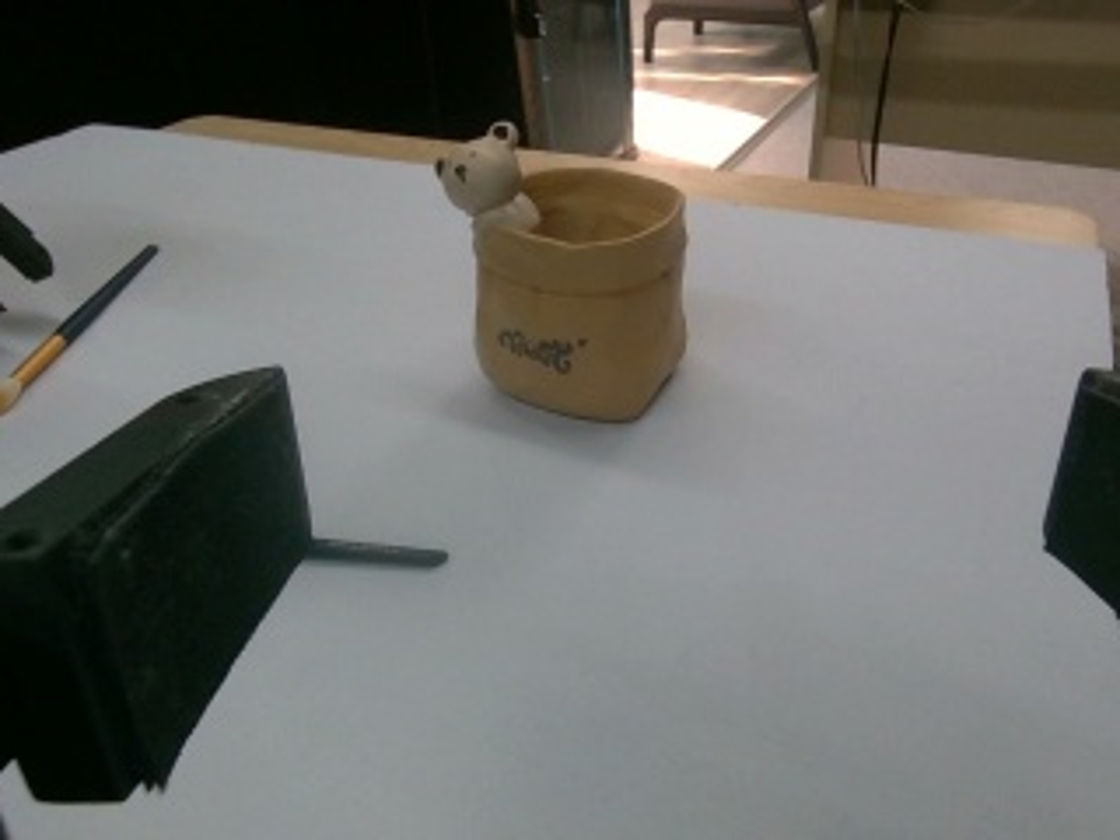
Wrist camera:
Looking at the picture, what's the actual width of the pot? Close to 7.5 cm.
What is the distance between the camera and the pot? Maybe 26.5 cm.
